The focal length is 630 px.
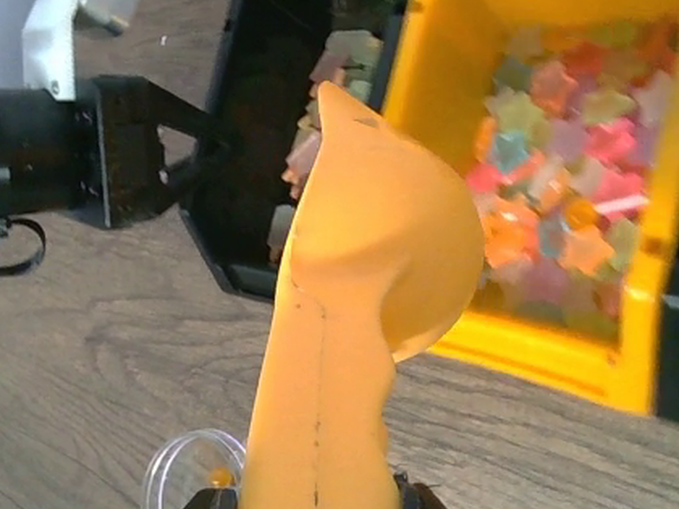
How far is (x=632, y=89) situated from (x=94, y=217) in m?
0.246

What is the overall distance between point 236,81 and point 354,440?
0.299 meters

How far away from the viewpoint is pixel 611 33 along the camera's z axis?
0.969ft

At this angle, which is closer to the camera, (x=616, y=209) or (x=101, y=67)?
(x=616, y=209)

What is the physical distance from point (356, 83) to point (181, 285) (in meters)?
0.190

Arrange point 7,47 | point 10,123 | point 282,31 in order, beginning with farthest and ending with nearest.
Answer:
point 7,47, point 282,31, point 10,123

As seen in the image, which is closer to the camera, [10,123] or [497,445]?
[10,123]

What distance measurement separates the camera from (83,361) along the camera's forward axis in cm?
50.9

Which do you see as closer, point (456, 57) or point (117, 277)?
point (456, 57)

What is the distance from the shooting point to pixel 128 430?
45.9 centimetres

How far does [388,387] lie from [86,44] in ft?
1.946

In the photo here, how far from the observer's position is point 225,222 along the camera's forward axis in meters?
0.373

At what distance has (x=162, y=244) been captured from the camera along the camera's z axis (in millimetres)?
474

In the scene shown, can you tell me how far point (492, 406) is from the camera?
1.006 ft

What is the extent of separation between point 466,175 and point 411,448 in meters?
0.143

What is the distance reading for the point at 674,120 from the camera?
0.213 meters

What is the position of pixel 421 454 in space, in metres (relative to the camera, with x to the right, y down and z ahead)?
(0.042, 0.104, 0.322)

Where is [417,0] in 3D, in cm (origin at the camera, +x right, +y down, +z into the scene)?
(3.3, -10.8, 27.9)

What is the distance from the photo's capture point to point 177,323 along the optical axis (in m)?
0.449

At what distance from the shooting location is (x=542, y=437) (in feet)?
0.954

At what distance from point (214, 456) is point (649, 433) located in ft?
0.854

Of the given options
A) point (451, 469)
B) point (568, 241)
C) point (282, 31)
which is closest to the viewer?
point (568, 241)

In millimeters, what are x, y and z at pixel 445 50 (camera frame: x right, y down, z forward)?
(47, -91, 292)
